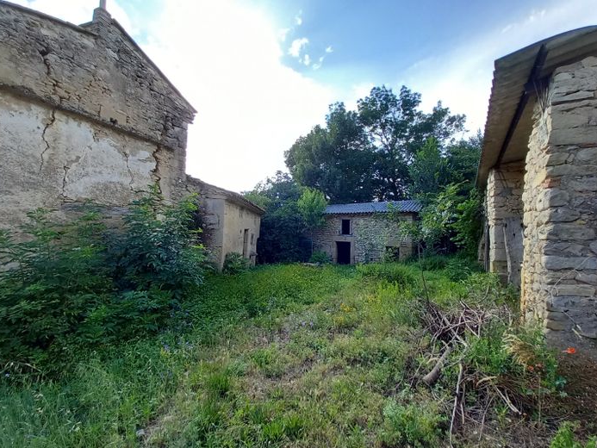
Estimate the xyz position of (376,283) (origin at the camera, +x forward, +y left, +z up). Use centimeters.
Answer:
(649, -184, -141)

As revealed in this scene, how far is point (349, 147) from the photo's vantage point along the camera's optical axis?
75.3 feet

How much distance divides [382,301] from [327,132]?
20.1 metres

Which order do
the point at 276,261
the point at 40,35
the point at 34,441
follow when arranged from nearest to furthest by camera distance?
the point at 34,441 → the point at 40,35 → the point at 276,261

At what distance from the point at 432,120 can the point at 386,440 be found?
2484cm

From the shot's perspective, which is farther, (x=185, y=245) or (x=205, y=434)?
(x=185, y=245)

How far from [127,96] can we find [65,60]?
1.13 m

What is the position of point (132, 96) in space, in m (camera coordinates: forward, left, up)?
(6.41, 3.77, 2.91)

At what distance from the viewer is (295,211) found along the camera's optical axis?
15.2 metres

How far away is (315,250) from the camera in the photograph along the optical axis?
50.5 feet

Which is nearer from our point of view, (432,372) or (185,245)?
(432,372)

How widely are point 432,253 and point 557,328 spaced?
9.85m

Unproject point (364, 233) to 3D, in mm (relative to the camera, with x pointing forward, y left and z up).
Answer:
(14230, -3453, -514)

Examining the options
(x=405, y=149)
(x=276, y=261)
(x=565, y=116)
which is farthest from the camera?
(x=405, y=149)

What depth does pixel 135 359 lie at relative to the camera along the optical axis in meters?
3.20

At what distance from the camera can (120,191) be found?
20.0 feet

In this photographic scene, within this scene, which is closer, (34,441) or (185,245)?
(34,441)

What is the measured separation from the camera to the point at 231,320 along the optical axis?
4.45 metres

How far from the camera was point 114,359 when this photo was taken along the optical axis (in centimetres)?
315

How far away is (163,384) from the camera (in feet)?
8.87

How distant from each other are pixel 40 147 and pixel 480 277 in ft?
27.1

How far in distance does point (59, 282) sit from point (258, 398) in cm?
321

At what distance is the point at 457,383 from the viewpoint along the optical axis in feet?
7.50
